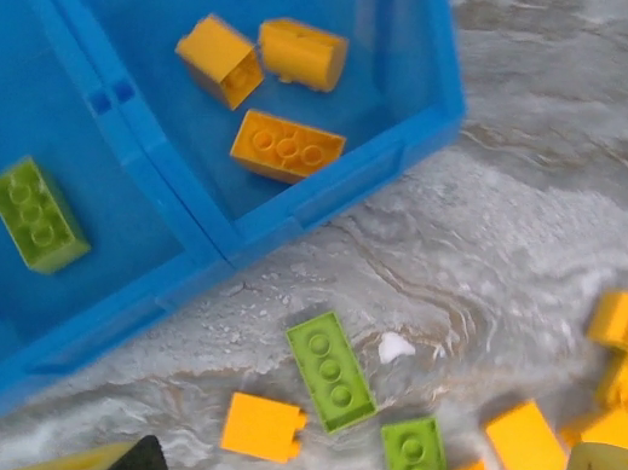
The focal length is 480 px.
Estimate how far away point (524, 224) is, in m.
0.301
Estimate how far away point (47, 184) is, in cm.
28.6
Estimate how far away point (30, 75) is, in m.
0.324
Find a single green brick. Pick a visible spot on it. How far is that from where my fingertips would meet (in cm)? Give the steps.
Where the fingertips would meet: at (361, 469), depth ~ 9.3 cm
Single green brick: at (34, 216), depth ~ 28.7 cm
Ahead = object depth - fingertip depth = 28.7 - 9.3 = 19.4 cm
Right of the fingertips ~ -19.7 cm
Down from the fingertips ~ -8.0 cm
Straight-line distance = sqrt(ahead**2 + right**2 + down**2) = sqrt(19.4**2 + (-19.7)**2 + (-8.0)**2) = 28.8 cm
